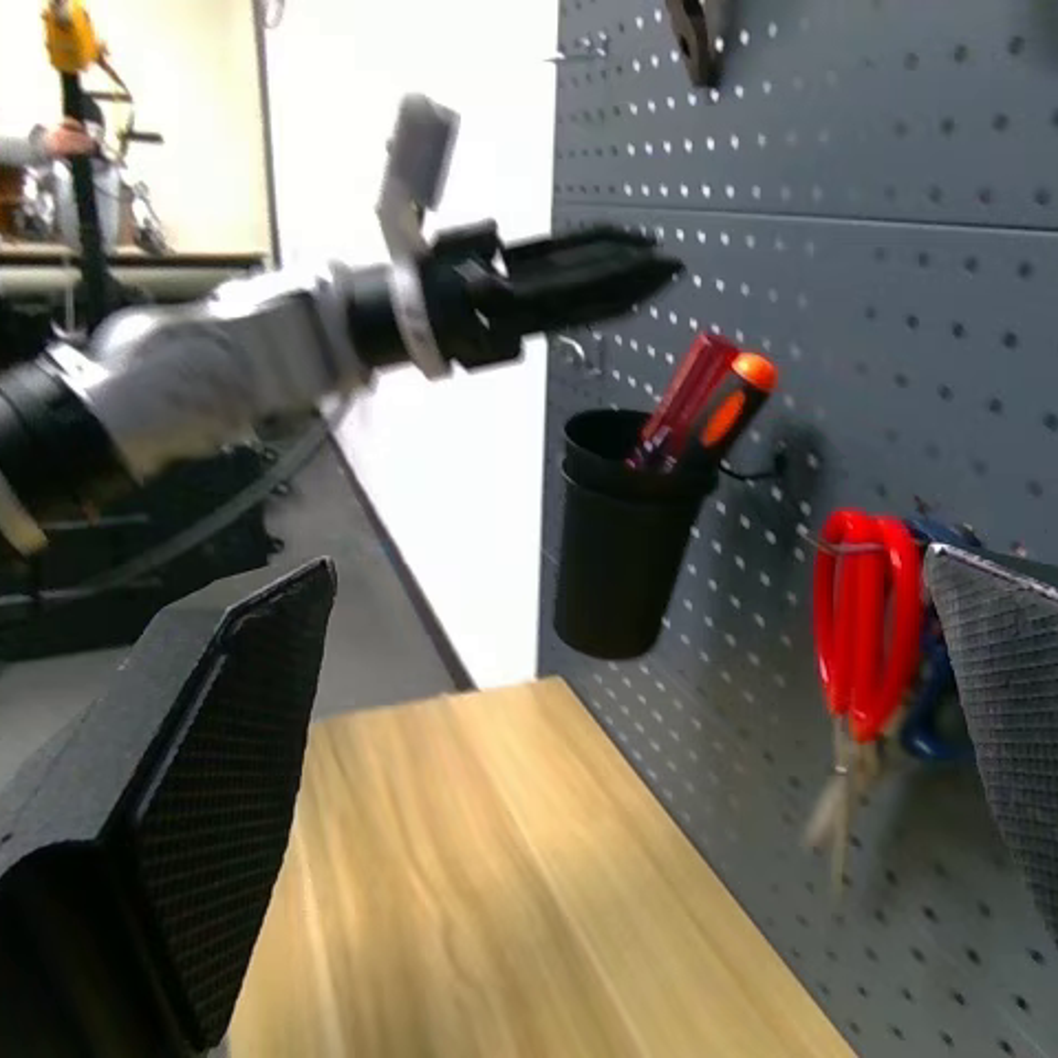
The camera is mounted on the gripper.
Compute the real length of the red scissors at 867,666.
0.085 m, roughly.
